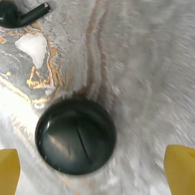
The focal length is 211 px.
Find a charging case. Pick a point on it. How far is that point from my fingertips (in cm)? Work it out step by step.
Where the fingertips would meet: at (91, 156), depth ≈ 9.4 cm
Charging case: at (75, 135), depth ≈ 11.8 cm
Ahead = object depth - fingertip depth = 11.8 - 9.4 = 2.4 cm
Right of the fingertips ≈ -0.9 cm
Down from the fingertips ≈ -0.2 cm
Straight-line distance = √(ahead² + right² + down²) = √(2.4² + (-0.9)² + (-0.2)²) = 2.6 cm
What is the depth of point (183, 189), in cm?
7.7
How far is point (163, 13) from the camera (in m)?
0.120
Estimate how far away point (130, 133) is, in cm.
13.8
